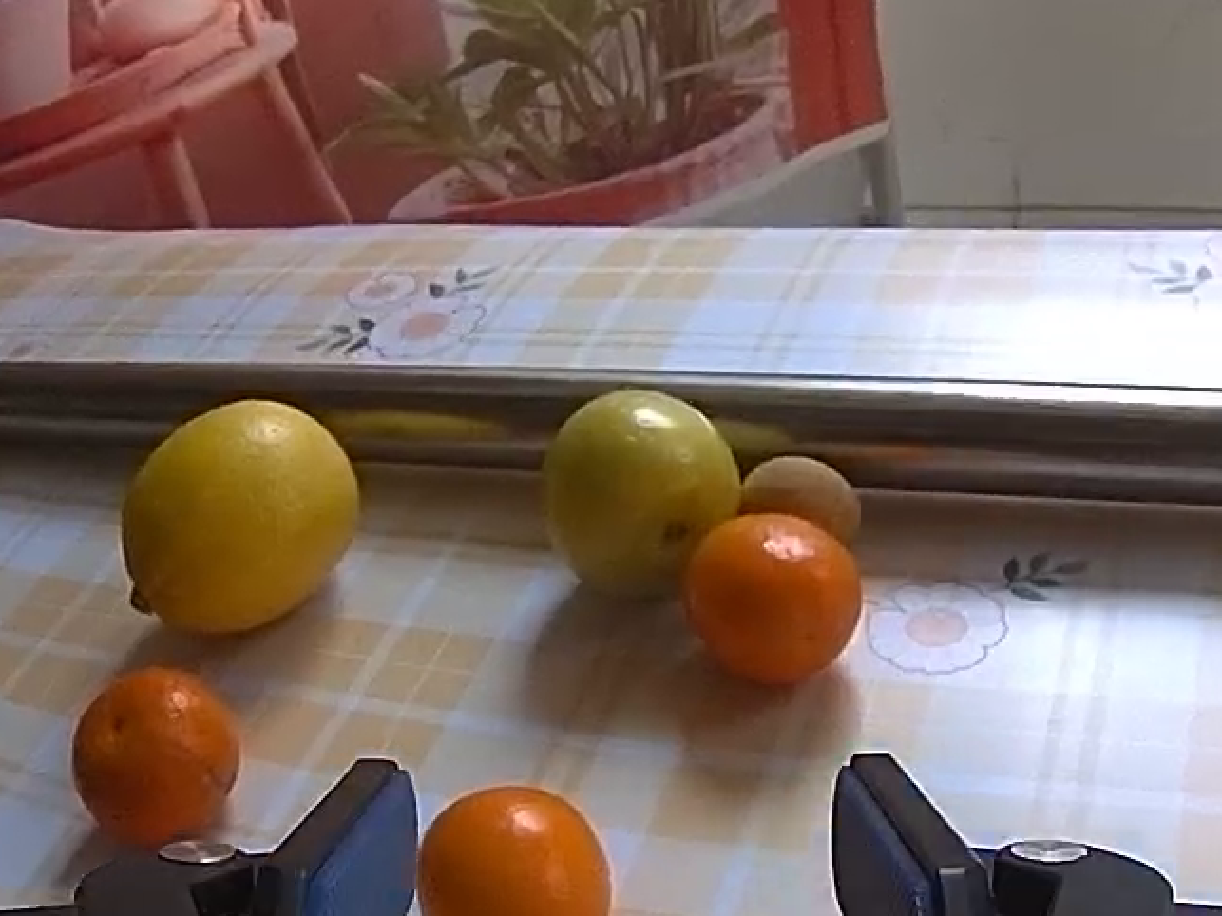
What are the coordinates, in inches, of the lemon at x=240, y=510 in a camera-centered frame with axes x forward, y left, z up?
(13.2, 3.6, -0.5)

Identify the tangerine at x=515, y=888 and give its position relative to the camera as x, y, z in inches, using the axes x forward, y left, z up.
(9.6, 0.8, -3.0)

